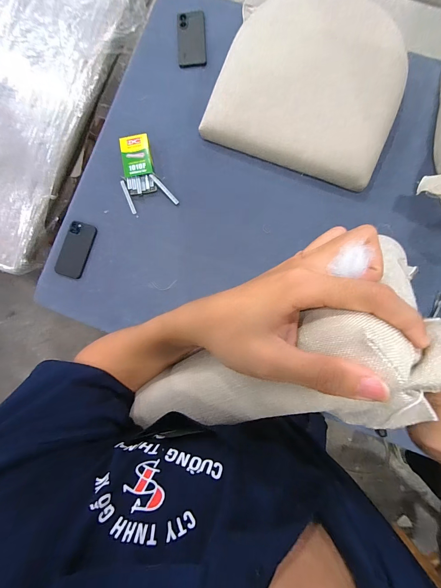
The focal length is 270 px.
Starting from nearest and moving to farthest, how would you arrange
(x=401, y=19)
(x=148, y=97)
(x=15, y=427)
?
1. (x=15, y=427)
2. (x=148, y=97)
3. (x=401, y=19)

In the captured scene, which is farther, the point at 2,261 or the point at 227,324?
the point at 2,261

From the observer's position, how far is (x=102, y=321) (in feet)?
2.37

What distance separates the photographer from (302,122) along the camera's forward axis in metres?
0.65

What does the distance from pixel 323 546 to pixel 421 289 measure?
2.332 feet

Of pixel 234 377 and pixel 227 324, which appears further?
pixel 234 377

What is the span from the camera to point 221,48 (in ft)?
2.46

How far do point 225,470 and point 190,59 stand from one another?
969mm

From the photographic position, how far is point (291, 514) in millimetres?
168

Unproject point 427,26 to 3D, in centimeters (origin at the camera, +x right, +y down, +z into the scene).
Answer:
(90.0, -116.4, 118.4)

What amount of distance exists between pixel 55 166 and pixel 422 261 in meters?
1.03

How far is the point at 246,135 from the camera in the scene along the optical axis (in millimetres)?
686

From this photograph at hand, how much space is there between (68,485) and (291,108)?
0.79 m

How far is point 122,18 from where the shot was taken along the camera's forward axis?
0.80 m

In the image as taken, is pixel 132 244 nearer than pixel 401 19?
Yes

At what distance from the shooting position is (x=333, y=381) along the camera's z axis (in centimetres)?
14.6

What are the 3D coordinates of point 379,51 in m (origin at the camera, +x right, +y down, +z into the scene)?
(0.373, -0.567, 0.637)

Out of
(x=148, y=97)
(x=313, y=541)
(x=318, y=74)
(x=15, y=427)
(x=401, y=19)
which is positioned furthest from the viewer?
(x=401, y=19)

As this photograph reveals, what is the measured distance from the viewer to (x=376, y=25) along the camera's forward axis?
2.126 feet

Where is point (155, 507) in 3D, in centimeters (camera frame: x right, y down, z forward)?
(-3.8, 12.5, 16.0)

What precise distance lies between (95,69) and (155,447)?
3.350ft

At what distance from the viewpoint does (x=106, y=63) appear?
2.674ft

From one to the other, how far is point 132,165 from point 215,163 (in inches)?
8.45
